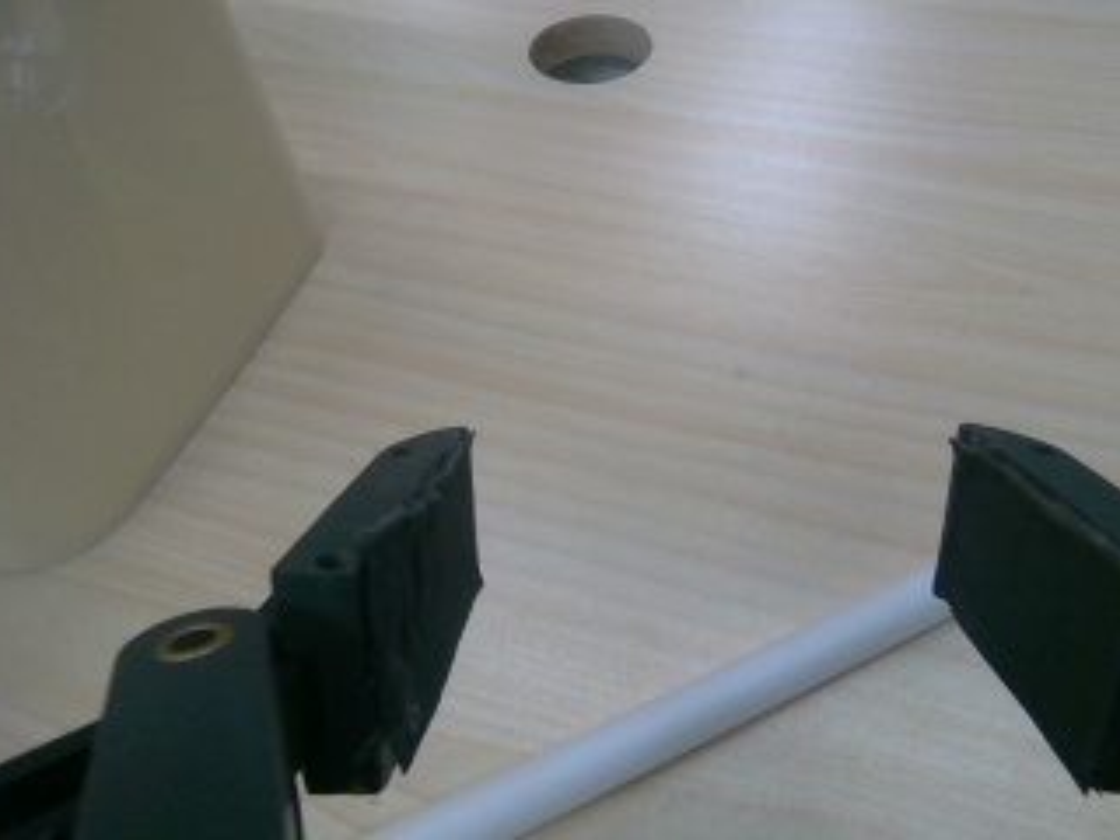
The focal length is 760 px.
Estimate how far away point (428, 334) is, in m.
0.227
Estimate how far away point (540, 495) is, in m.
0.196
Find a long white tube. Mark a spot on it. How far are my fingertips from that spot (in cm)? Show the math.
Where the fingertips would meet: at (699, 464), depth ≈ 11.2 cm
Long white tube: at (687, 715), depth ≈ 15.9 cm
Ahead = object depth − fingertip depth = 15.9 − 11.2 = 4.7 cm
Right of the fingertips ≈ 0.1 cm
Down from the fingertips ≈ 5.6 cm
Distance = √(ahead² + right² + down²) = √(4.7² + 0.1² + 5.6²) = 7.3 cm
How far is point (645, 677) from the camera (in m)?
0.170
